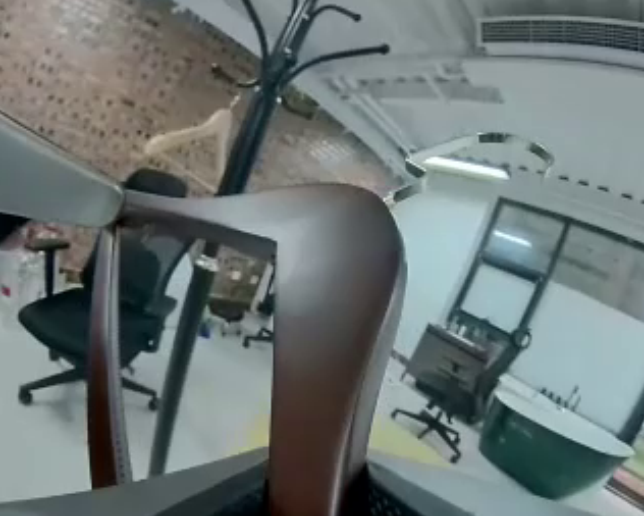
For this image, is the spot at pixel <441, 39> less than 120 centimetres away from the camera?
No
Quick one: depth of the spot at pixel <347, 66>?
The spot at pixel <347, 66> sits about 409.1 centimetres away.
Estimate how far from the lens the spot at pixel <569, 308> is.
The spot at pixel <569, 308> sits about 454.2 centimetres away.
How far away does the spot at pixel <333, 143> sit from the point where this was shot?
Roughly 520.1 centimetres from the viewpoint.
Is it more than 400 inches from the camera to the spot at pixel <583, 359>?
No
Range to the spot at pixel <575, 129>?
I'd estimate 309.5 centimetres.
